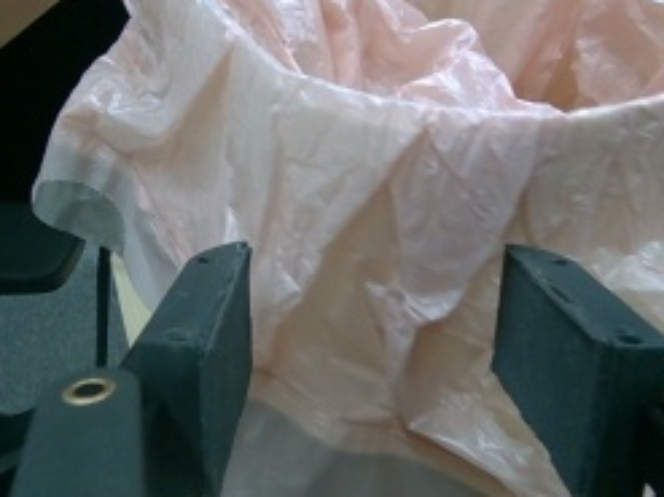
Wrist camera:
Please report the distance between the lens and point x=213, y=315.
7.5cm
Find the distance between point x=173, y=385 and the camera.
6.8cm
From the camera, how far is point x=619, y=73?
19.6cm
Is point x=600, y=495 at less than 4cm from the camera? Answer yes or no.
no
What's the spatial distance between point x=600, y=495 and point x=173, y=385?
5.3cm
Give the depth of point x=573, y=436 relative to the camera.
7.3cm
